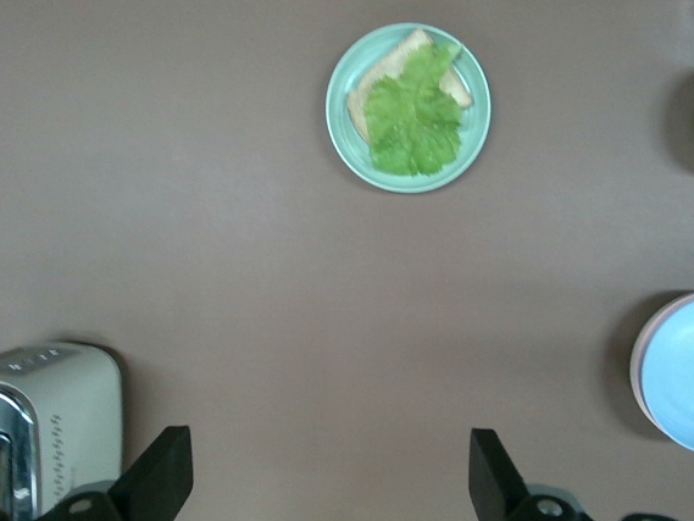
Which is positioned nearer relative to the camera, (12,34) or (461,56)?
(461,56)

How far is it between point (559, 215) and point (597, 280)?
0.322 feet

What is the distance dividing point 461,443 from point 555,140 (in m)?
0.41

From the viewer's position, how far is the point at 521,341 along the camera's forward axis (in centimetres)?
60.9

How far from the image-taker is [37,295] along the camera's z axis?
2.099 feet

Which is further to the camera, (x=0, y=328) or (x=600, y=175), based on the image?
(x=0, y=328)

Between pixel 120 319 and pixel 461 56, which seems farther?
pixel 120 319

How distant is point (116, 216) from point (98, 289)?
10.1 centimetres

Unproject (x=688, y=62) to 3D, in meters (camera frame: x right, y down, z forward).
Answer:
(0.424, -0.246, 0.581)

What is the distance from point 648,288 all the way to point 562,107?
25.7 centimetres

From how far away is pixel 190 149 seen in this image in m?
0.62

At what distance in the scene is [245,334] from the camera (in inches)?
24.71

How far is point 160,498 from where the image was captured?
12.8 centimetres

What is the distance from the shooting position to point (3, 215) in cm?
63.6

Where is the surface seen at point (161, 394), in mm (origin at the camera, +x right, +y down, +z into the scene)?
(-251, 182, 638)

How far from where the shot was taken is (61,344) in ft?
2.05

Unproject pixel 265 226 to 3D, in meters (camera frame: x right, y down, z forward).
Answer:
(-0.106, -0.044, 0.619)

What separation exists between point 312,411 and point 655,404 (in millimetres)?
437

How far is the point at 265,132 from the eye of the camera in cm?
61.3

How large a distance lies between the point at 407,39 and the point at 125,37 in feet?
1.18

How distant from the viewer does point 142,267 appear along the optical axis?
631mm
